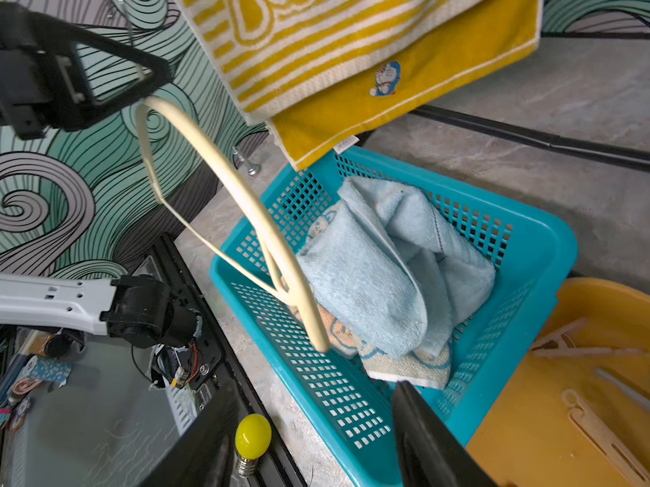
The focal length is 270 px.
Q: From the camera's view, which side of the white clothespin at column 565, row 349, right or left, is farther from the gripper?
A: Right
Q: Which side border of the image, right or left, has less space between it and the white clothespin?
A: Right
